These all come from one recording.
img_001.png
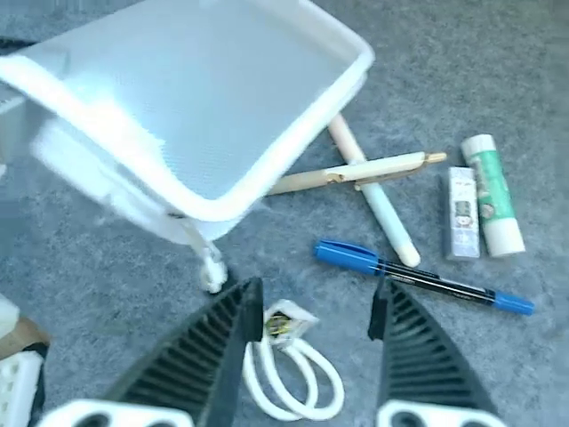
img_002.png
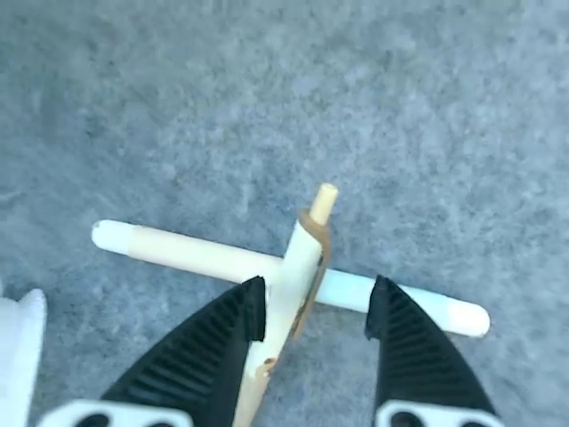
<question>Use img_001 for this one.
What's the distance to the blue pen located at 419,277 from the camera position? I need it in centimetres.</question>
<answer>24.9 cm.</answer>
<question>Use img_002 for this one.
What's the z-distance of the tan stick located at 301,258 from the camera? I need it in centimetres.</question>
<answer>12.1 cm.</answer>
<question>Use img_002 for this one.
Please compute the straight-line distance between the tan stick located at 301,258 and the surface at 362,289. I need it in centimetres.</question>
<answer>2.9 cm.</answer>
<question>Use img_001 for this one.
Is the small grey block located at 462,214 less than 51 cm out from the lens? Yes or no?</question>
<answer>Yes.</answer>
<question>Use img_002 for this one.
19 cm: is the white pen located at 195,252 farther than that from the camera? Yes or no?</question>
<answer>No.</answer>
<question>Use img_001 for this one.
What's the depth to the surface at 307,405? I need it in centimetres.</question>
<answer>23.5 cm.</answer>
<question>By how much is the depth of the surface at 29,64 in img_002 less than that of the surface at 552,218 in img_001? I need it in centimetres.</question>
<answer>13.0 cm.</answer>
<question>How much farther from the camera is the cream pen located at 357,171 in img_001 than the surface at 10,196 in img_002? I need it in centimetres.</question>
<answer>10.3 cm.</answer>
